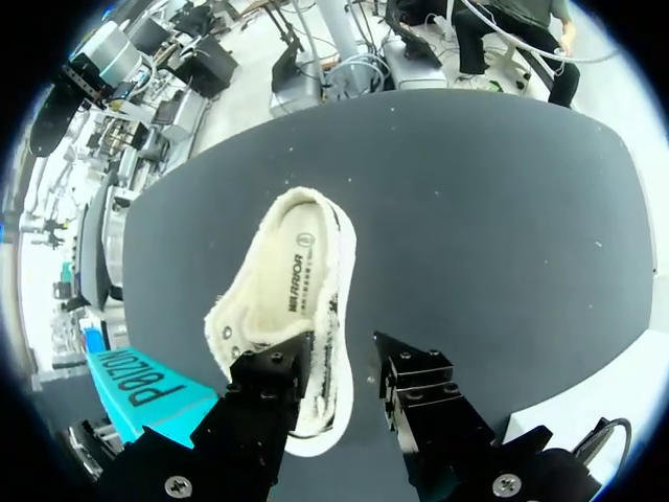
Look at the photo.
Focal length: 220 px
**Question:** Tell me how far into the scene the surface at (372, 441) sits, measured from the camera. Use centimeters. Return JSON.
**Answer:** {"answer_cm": 18.5}

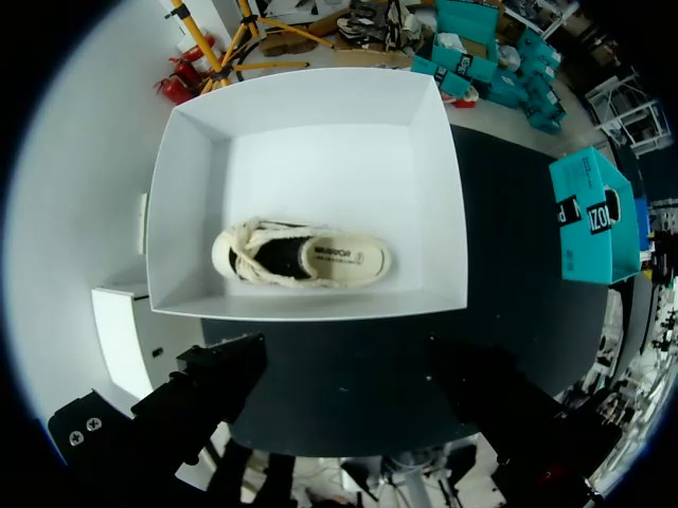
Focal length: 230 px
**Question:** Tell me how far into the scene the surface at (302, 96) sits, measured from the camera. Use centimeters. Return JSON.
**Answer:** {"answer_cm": 25.5}

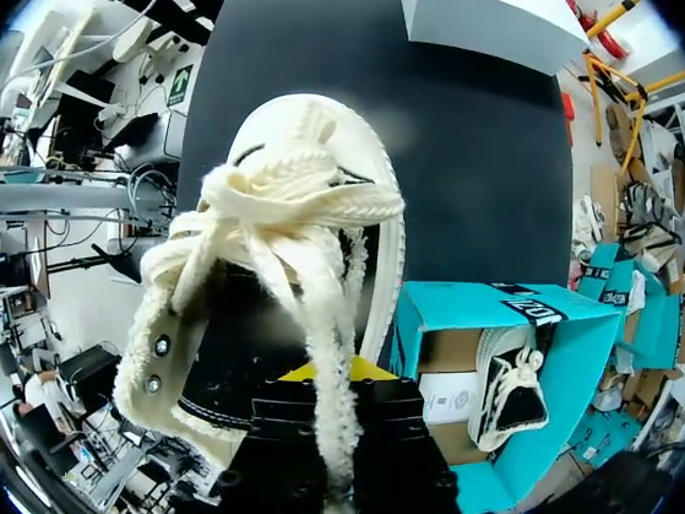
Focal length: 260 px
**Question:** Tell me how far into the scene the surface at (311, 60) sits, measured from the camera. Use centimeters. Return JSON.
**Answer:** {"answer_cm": 32.3}

